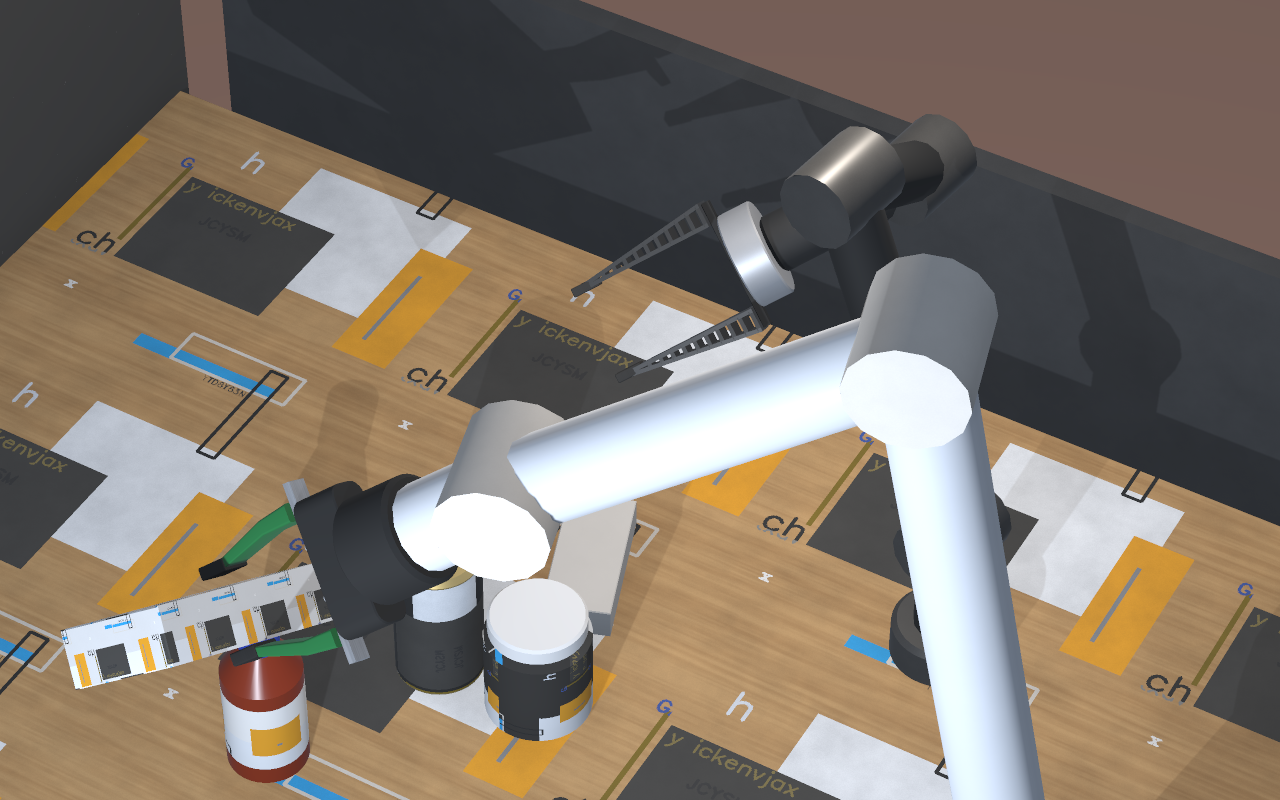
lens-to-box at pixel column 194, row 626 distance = 2.4 meters
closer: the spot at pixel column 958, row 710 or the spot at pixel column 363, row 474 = The spot at pixel column 958, row 710
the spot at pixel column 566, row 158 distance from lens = 3.2 meters
